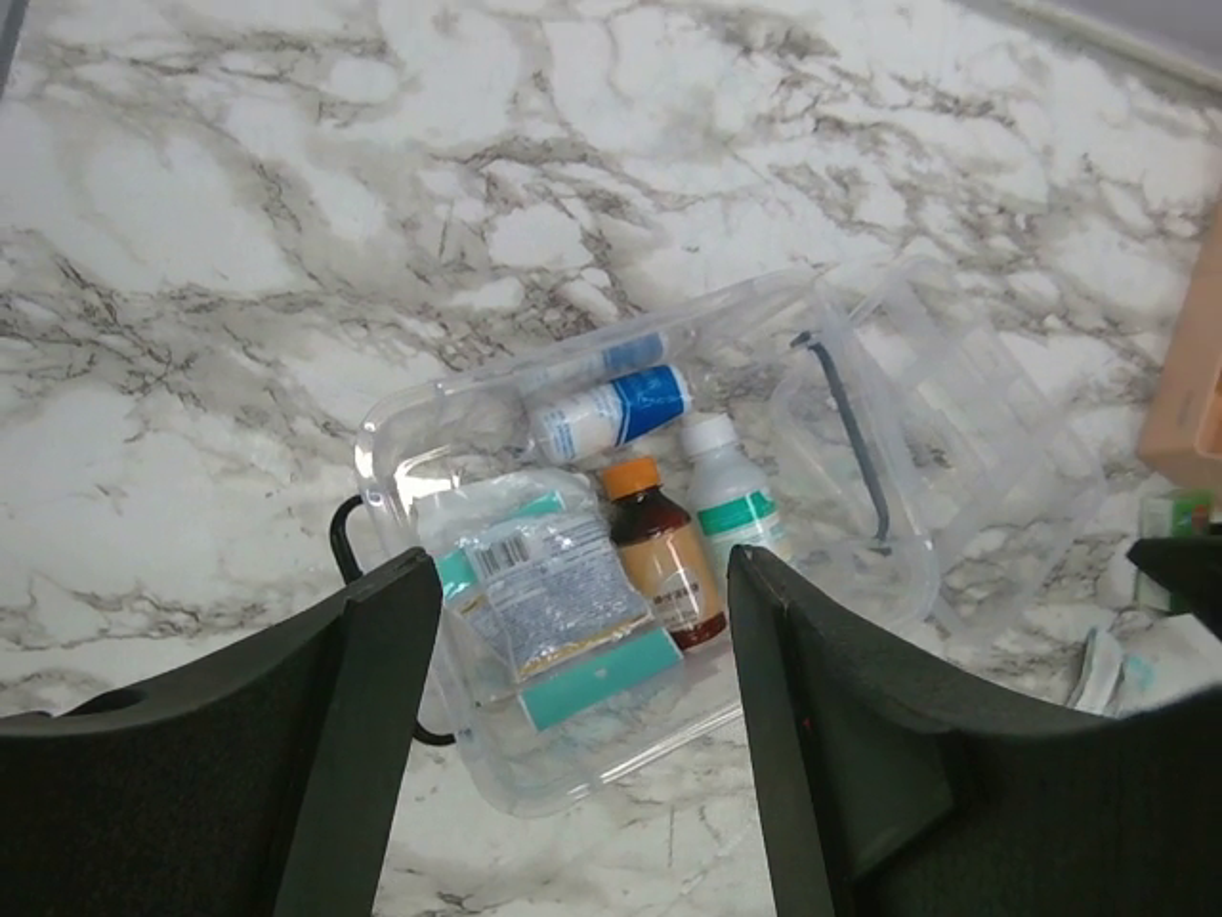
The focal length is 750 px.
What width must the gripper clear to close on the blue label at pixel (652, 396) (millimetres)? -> 33
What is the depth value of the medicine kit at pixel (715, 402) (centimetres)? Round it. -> 44
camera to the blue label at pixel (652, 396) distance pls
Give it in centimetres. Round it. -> 39
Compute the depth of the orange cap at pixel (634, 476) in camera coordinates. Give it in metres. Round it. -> 0.38
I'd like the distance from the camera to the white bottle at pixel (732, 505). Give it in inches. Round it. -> 15
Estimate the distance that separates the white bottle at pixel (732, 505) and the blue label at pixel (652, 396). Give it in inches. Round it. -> 3
